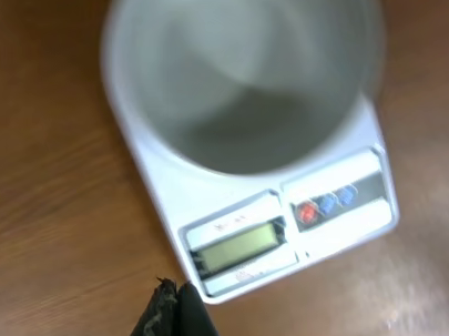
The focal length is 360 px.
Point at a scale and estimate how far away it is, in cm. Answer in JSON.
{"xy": [243, 53], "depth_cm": 20.5}
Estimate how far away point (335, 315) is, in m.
0.274
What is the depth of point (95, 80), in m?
0.240
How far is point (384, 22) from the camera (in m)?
0.252
